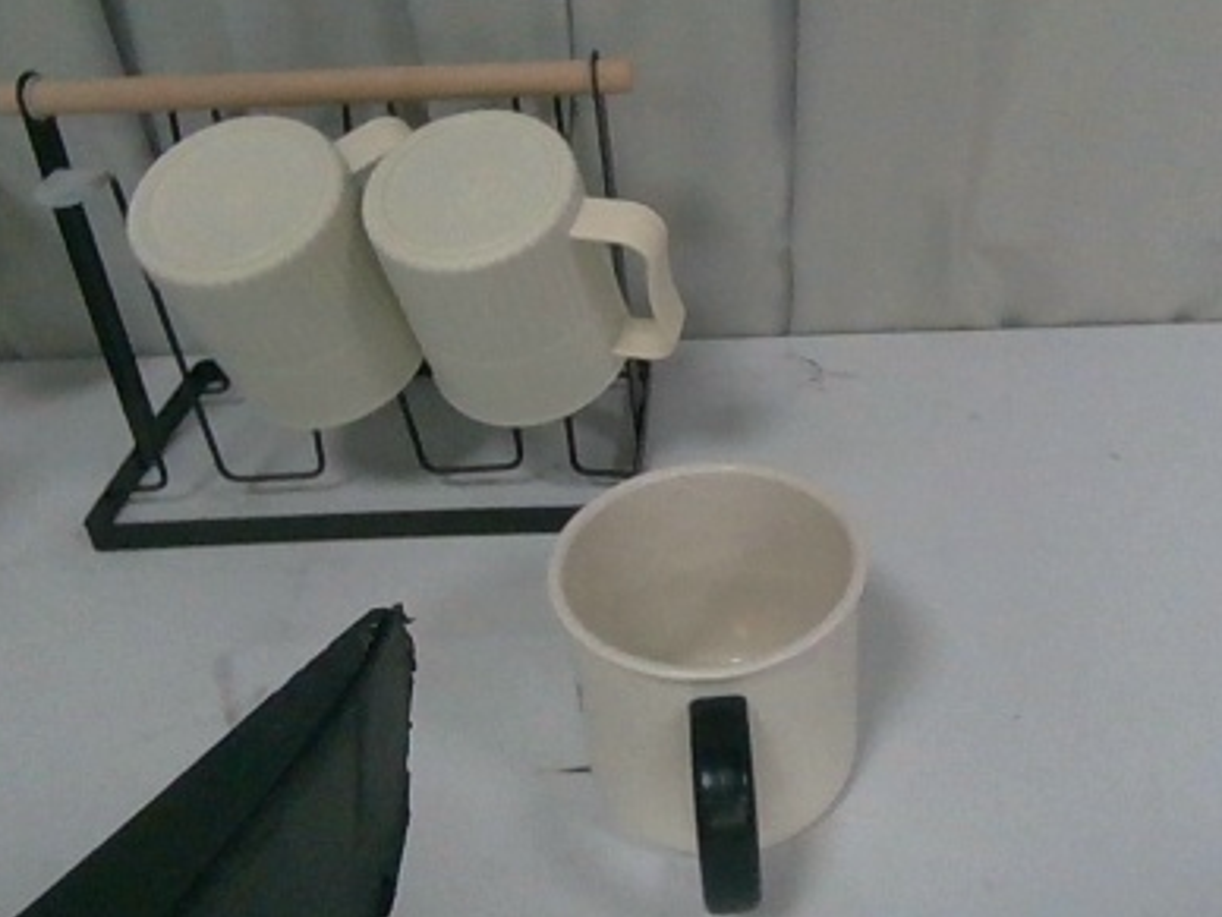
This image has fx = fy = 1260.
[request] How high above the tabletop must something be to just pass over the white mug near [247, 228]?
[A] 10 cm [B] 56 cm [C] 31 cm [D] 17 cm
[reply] [D] 17 cm
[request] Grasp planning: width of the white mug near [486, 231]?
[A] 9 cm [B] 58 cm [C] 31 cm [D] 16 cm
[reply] [A] 9 cm
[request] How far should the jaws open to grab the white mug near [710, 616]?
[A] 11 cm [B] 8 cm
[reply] [B] 8 cm
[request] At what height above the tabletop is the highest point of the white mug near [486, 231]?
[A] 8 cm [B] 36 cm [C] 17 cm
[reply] [C] 17 cm
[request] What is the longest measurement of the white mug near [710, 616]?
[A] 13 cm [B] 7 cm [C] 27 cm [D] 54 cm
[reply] [A] 13 cm
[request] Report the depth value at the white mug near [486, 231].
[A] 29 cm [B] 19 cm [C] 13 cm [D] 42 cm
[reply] [D] 42 cm
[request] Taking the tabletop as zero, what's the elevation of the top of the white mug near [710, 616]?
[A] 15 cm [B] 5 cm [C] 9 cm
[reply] [C] 9 cm
